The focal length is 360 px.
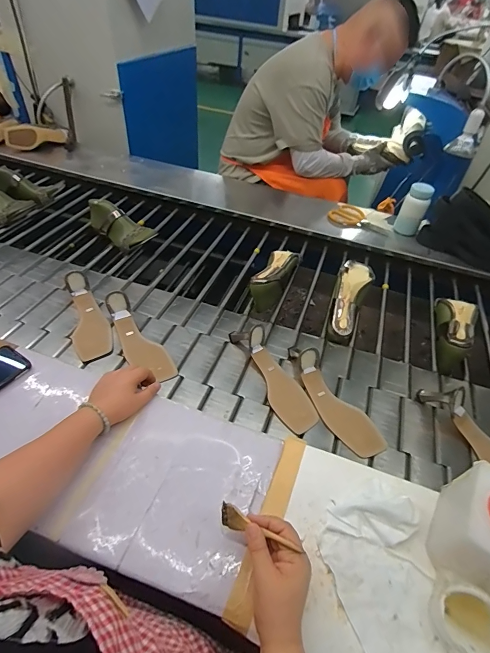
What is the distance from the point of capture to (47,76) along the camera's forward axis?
4.487ft

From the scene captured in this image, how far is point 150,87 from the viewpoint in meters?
1.50

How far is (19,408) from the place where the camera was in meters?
0.61

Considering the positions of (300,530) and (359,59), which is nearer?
(300,530)

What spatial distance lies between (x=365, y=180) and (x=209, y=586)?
1.54 metres

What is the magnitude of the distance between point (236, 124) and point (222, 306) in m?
0.80

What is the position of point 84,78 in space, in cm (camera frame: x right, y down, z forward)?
(-62.5, -97.0, 139.6)

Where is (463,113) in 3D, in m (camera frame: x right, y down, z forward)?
(0.665, -0.648, 1.089)

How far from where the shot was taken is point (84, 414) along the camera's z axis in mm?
541

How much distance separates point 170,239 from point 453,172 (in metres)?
0.92

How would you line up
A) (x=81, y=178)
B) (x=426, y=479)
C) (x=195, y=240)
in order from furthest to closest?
1. (x=81, y=178)
2. (x=195, y=240)
3. (x=426, y=479)

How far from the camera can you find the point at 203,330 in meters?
0.81

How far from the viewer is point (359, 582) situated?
0.45 metres

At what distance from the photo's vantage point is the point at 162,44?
145.8cm

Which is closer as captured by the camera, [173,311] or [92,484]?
[92,484]

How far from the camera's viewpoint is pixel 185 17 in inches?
58.47

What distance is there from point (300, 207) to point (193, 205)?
382mm

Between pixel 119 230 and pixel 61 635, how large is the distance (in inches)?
34.87

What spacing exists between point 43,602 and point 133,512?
0.22m

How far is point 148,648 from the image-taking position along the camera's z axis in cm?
29.0

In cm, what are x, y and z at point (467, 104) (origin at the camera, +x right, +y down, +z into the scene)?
(69.2, -69.0, 111.2)

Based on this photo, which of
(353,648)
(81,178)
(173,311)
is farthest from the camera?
(81,178)

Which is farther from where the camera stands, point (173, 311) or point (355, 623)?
point (173, 311)
